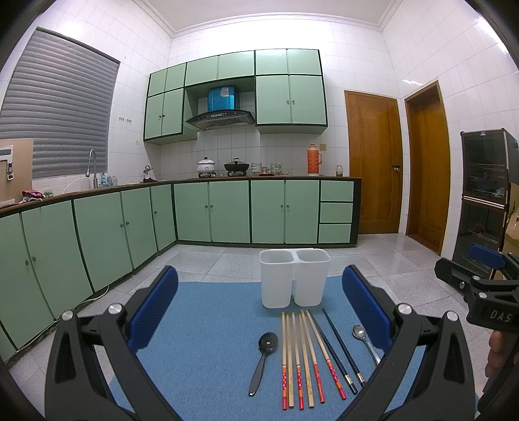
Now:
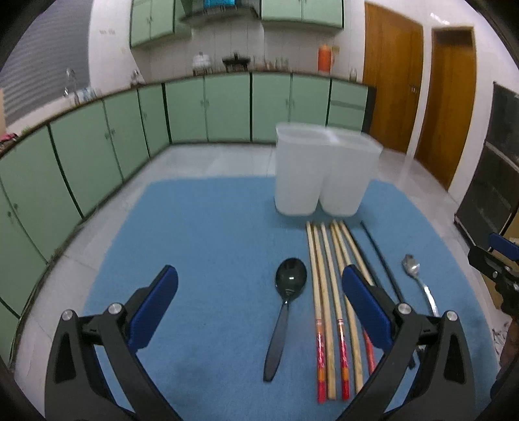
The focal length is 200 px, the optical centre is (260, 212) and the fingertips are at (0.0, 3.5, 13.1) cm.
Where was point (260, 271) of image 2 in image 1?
[249, 340]
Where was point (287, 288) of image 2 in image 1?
[267, 348]
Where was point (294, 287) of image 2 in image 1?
[270, 347]
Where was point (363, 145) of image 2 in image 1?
[320, 258]
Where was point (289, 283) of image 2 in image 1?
[266, 346]
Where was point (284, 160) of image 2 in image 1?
[265, 275]
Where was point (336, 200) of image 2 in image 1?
[303, 297]
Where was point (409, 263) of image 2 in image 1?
[357, 330]
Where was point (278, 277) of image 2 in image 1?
[260, 342]
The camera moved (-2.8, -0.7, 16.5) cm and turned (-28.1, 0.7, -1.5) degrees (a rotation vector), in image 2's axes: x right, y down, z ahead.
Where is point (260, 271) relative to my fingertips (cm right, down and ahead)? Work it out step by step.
Match in image 1: (249, 340)
Lens distortion: too large to triangulate
Depth ≈ 22.4 cm
Right of the camera ≈ 0.0 cm
Down from the camera ≈ 6.8 cm
Offset = (right, down, depth) - fingertips = (0.0, 6.8, 22.4) - (0.0, 3.5, 13.1) = (0.0, 3.3, 9.3) cm
Between the fingers? no
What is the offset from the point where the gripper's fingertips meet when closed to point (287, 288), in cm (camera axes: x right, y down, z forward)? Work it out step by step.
Match in image 1: (267, 348)
Lens distortion: too large to triangulate
Depth ≈ 19.6 cm
Right of the camera ≈ 2.8 cm
Down from the camera ≈ 7.8 cm
Offset = (right, down, depth) - fingertips = (2.8, 7.8, 19.6) - (0.0, 3.5, 13.1) = (2.8, 4.3, 6.5) cm
Between the fingers? no
